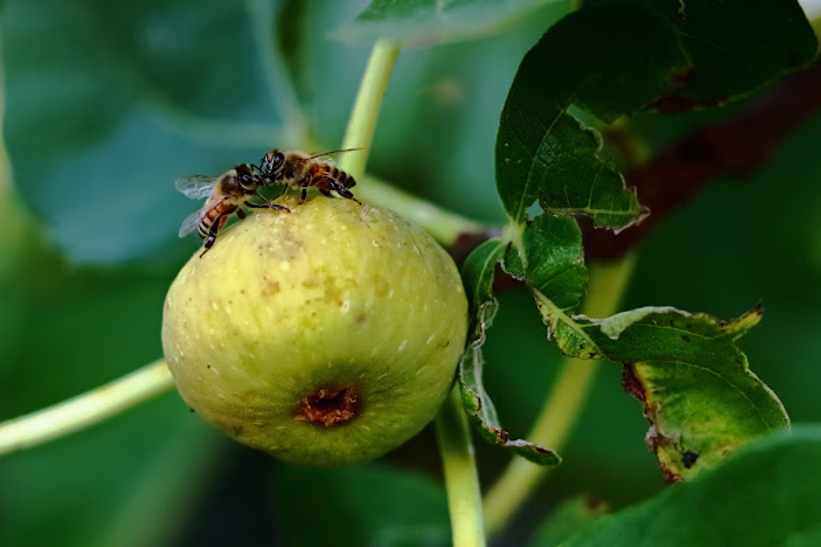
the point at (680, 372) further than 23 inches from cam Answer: No.
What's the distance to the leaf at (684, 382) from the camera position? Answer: 24.9 centimeters.
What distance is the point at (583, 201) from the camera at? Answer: 26.0 centimeters.
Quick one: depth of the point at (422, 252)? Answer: 24.6 centimeters.
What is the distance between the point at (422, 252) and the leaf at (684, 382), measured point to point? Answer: 4.7 centimeters.
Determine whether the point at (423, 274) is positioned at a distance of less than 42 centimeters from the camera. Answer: Yes.
